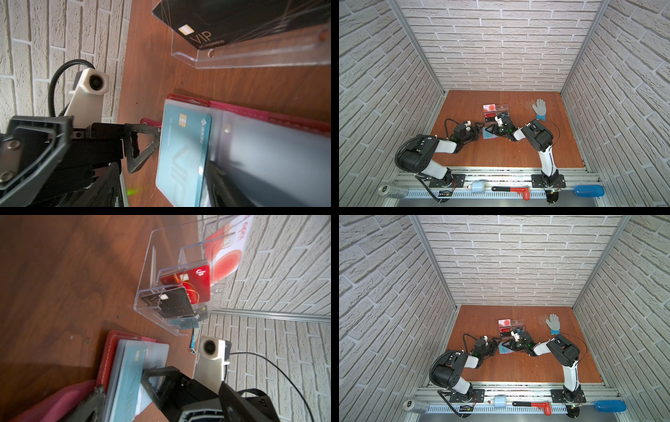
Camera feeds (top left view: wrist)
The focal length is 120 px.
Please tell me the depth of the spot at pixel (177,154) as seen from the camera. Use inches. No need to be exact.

4 inches.

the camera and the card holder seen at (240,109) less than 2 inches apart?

No.

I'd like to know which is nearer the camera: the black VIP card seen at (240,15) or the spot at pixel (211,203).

The black VIP card seen at (240,15).

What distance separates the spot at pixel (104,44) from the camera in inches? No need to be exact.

19 inches.

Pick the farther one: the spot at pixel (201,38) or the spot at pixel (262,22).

The spot at pixel (201,38).

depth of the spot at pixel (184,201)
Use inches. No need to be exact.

4 inches.

